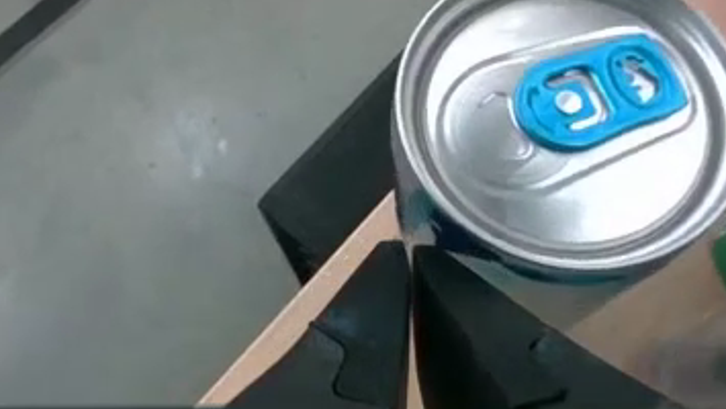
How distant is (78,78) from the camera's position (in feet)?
4.475

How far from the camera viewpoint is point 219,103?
1.326 metres

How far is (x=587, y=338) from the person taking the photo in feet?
0.702

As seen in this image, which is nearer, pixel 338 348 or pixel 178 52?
pixel 338 348

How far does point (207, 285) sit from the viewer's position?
1.222 meters

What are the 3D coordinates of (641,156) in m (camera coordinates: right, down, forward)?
(0.043, -0.008, 0.104)

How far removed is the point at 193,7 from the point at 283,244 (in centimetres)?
84.4

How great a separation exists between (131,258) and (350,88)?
21.00 inches

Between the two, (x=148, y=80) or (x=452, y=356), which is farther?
(x=148, y=80)

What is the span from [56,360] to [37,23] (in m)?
0.729

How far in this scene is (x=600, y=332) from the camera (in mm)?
214

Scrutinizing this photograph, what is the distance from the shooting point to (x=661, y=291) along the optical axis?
216 mm

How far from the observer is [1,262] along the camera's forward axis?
49.45 inches

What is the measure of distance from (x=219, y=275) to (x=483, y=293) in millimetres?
1180

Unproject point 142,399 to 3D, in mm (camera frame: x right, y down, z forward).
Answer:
(-385, 339, 1170)

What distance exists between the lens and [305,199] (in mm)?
733

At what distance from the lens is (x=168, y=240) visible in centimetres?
125.1

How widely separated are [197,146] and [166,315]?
0.331 metres

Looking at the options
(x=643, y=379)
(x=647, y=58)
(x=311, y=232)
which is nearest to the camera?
(x=647, y=58)

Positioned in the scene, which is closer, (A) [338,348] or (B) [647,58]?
(A) [338,348]

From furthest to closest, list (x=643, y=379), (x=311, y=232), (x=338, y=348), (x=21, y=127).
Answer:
1. (x=21, y=127)
2. (x=311, y=232)
3. (x=643, y=379)
4. (x=338, y=348)

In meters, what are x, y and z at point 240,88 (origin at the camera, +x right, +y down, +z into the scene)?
(-0.250, -0.236, 1.333)

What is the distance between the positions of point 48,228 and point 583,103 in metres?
1.335
